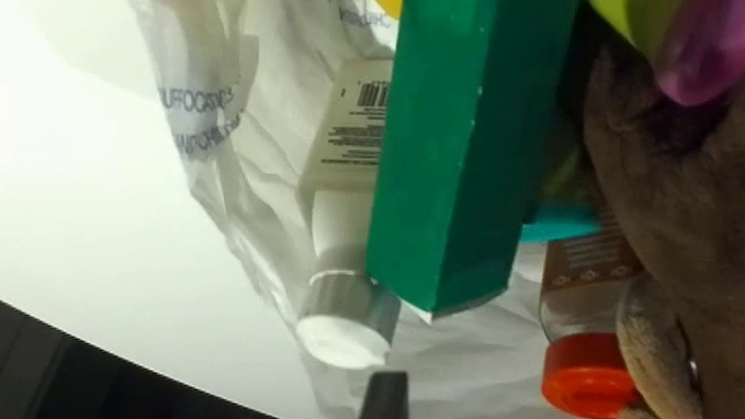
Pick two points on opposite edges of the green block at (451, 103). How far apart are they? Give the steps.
Real size ≈ 4.6 cm
Endpoints: (391, 95), (552, 118)
Apparent size = √((552 - 391)² + (118 - 95)²) = 163 px
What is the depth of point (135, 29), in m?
0.319
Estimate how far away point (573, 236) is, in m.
0.295
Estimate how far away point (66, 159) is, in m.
0.409
